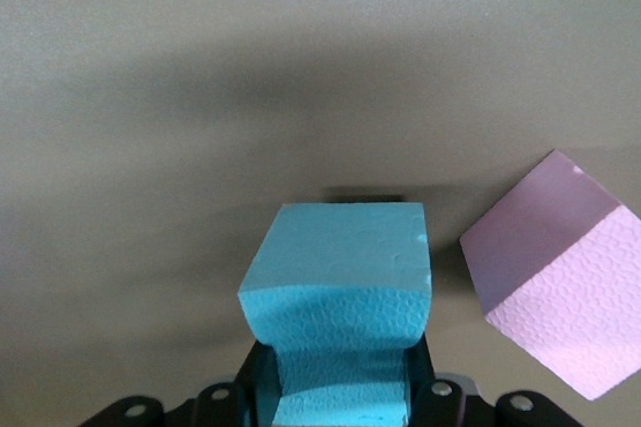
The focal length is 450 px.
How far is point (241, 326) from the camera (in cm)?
23.4
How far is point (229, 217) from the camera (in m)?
0.21
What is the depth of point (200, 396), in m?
0.12
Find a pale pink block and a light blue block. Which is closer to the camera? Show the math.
Pale pink block: at (595, 312), depth: about 15.0 cm
Light blue block: at (334, 292), depth: about 12.8 cm
Compare the depths: 12.8 < 15.0
Closer: light blue block
